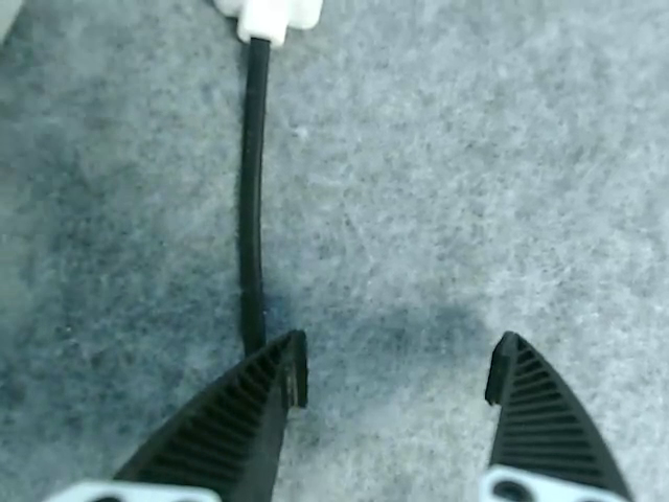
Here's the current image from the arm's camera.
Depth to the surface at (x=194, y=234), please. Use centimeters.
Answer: The surface at (x=194, y=234) has a depth from the camera of 12.2 centimeters.
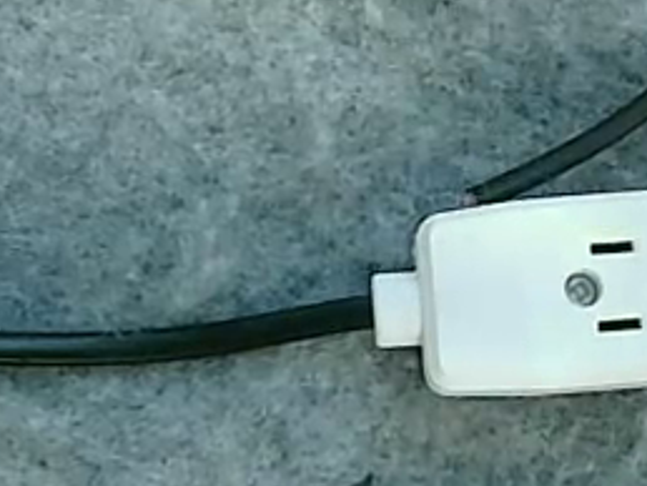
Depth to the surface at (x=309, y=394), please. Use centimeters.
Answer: The surface at (x=309, y=394) has a depth from the camera of 21.1 centimeters.
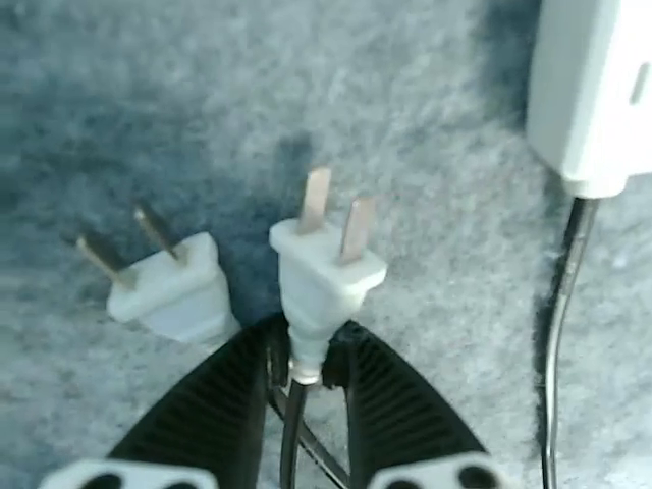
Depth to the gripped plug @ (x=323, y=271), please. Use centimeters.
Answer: The gripped plug @ (x=323, y=271) has a depth from the camera of 8.8 centimeters.
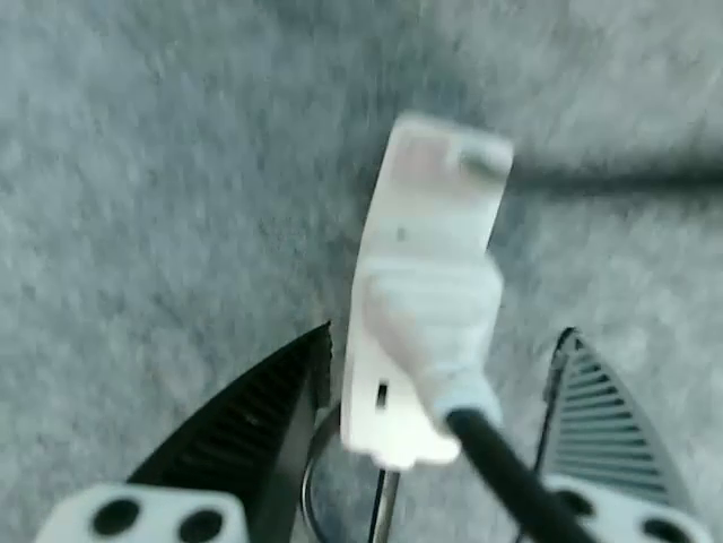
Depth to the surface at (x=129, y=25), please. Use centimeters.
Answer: The surface at (x=129, y=25) has a depth from the camera of 15.6 centimeters.
